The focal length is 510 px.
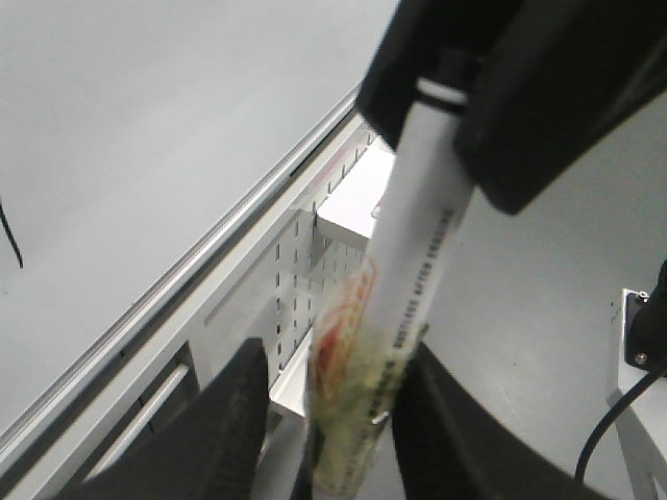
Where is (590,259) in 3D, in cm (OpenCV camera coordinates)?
(79.7, 9.5, 161.2)

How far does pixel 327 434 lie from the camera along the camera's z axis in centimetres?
10.7

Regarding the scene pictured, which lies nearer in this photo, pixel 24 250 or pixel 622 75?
pixel 622 75

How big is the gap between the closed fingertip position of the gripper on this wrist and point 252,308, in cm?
40.9

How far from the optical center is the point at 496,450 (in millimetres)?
73

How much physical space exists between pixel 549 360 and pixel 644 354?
993mm

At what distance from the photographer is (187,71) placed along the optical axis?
0.959ft

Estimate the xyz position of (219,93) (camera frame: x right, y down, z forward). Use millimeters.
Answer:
(-73, -87, 328)

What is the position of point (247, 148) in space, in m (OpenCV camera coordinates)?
(-0.065, -0.061, 0.386)

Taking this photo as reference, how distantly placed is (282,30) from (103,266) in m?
0.211

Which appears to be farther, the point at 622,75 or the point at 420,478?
the point at 420,478

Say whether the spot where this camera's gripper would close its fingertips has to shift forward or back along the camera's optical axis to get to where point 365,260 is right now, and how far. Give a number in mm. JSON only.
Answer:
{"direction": "back", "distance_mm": 22}

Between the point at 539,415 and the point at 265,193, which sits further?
the point at 539,415

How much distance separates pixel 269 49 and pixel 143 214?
0.503 ft

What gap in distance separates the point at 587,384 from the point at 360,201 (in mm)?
979

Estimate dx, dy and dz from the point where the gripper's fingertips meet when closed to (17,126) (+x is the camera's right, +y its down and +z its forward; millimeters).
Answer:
(-125, -74, 90)

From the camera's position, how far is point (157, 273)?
0.332 m

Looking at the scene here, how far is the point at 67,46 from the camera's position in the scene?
0.215 meters

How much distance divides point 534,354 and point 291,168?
1.113 meters

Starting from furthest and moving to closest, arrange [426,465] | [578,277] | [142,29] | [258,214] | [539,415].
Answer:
1. [578,277]
2. [539,415]
3. [258,214]
4. [142,29]
5. [426,465]

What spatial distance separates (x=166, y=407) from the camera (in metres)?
0.414

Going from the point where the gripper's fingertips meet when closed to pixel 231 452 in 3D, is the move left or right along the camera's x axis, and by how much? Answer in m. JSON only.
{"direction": "left", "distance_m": 0.017}

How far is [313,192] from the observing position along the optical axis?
564 mm

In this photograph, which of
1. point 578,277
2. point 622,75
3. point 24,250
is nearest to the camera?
point 622,75

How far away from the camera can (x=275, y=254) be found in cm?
52.4

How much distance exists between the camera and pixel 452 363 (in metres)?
1.315

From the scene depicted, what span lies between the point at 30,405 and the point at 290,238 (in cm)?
31.0
